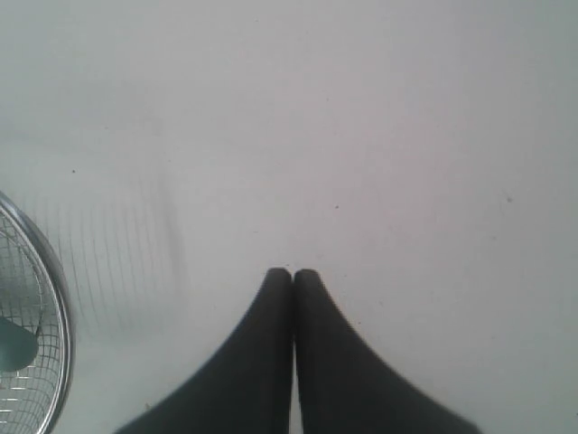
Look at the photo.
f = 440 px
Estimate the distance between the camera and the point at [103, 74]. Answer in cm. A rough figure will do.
27
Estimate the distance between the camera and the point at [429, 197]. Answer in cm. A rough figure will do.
27
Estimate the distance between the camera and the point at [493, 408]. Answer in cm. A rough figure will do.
28
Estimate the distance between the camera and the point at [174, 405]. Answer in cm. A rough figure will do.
7
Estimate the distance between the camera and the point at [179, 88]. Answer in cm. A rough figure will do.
27
